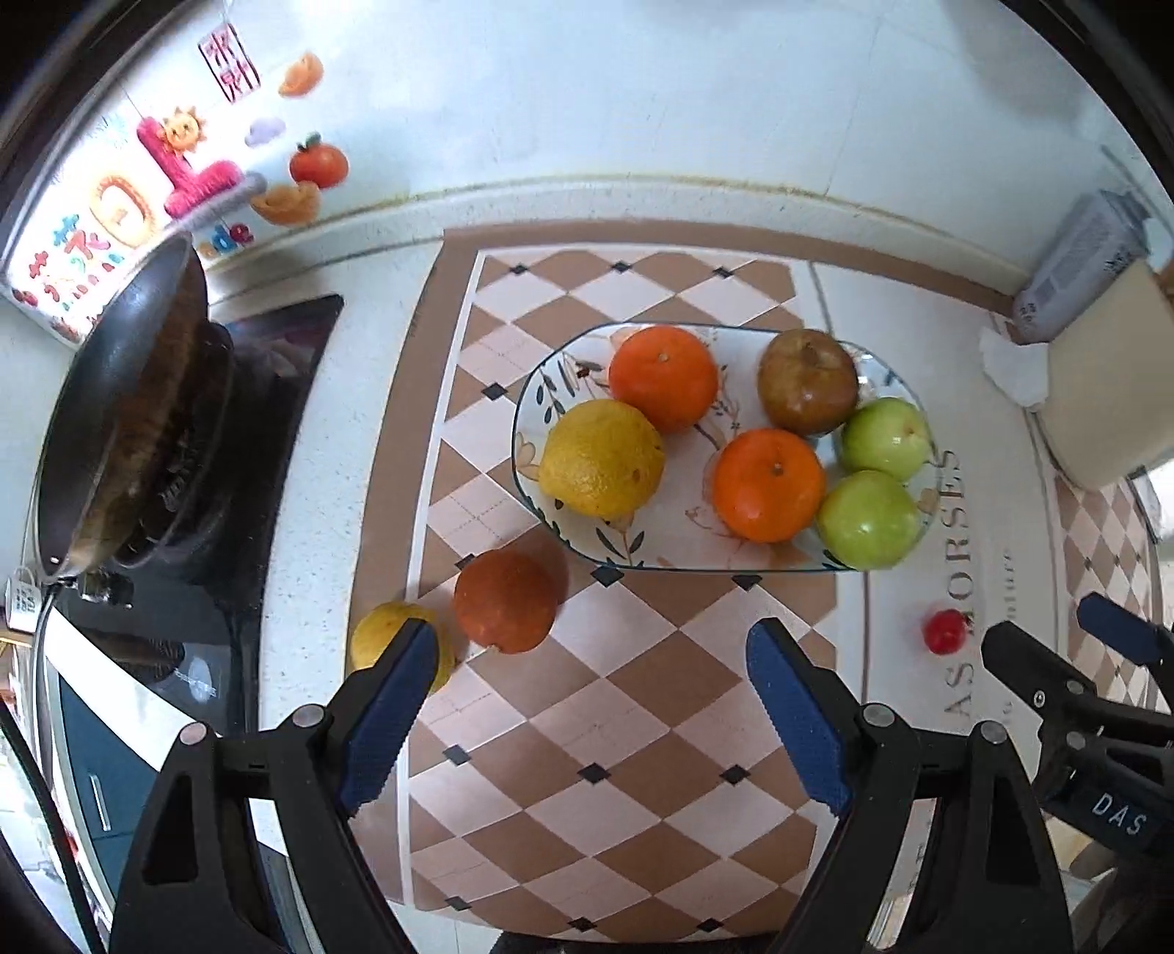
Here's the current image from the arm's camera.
Which one, the yellow fruit @ [601, 465] or the green apple @ [870, 521], is not the rightmost of the two? the yellow fruit
If someone at the camera is told to take the rightmost of the two, which do they pick, the yellow fruit @ [601, 465] or the small red fruit @ [947, 630]? the small red fruit
Would the small red fruit @ [947, 630] be left of centre in a horizontally flipped copy of this image? yes
If this picture were rotated 90 degrees clockwise, which of the small red fruit @ [947, 630] or the brown apple @ [808, 385] would be further left? the small red fruit
